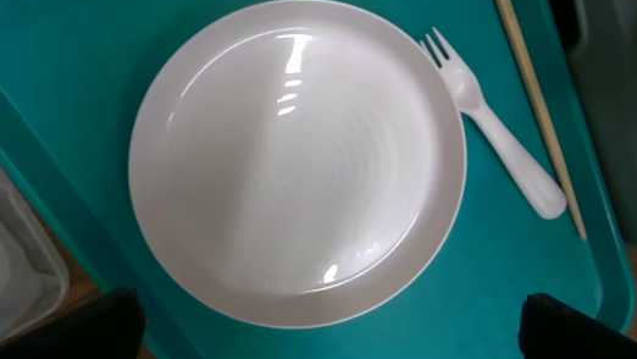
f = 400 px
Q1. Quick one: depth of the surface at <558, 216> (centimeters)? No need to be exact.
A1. 27 cm

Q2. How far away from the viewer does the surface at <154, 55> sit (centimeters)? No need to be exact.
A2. 21 cm

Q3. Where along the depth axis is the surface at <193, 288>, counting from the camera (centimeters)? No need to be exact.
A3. 23 cm

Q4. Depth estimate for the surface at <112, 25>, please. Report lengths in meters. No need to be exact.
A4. 0.21 m

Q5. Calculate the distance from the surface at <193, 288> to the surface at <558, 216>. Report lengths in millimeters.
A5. 248 mm

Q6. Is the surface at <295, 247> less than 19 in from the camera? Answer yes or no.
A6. Yes

